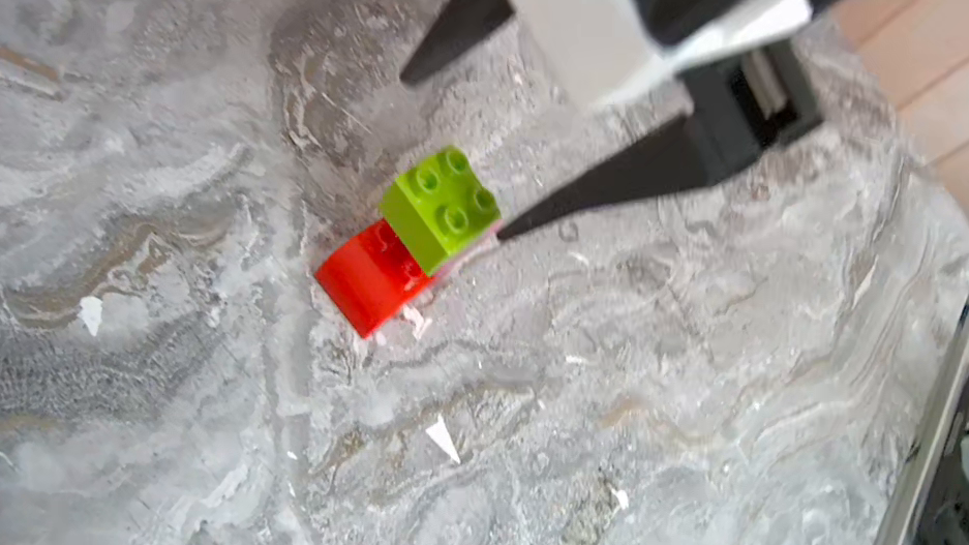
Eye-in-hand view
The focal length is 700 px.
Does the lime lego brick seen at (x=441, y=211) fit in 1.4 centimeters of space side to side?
no
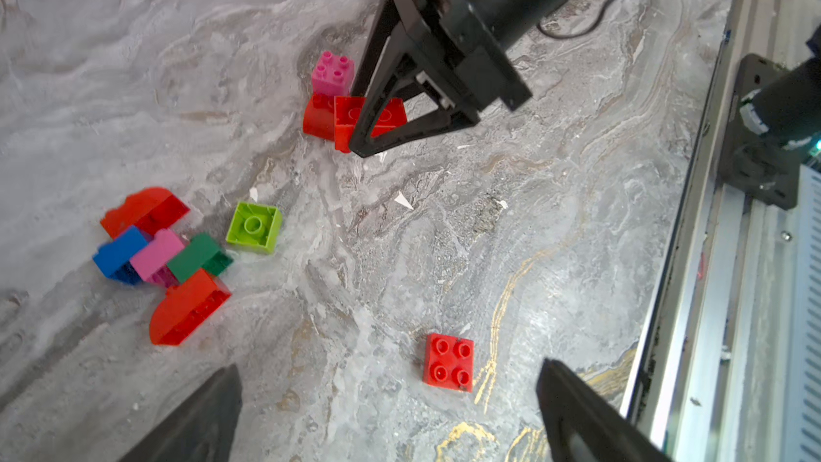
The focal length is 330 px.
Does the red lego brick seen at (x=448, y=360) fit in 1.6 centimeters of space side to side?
no
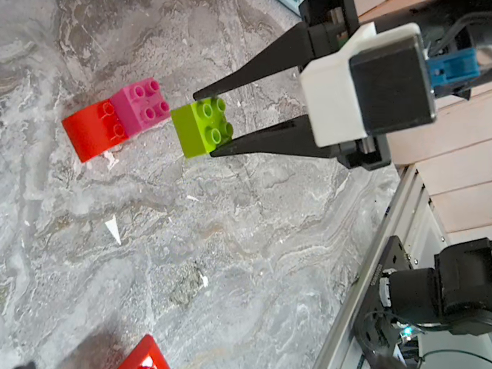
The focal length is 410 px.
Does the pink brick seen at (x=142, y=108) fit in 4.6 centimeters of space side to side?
yes
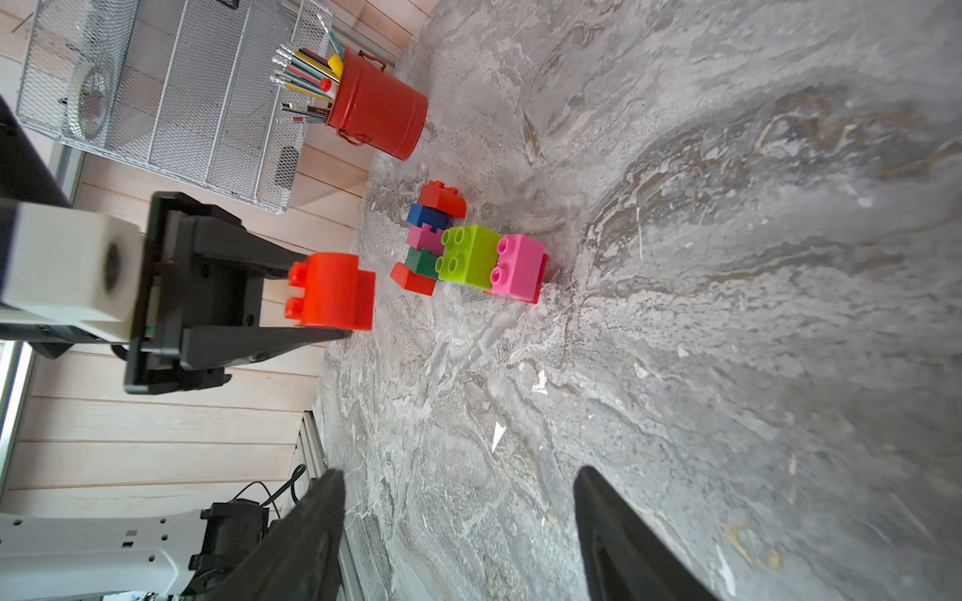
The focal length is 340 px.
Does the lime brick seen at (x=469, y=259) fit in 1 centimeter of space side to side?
no
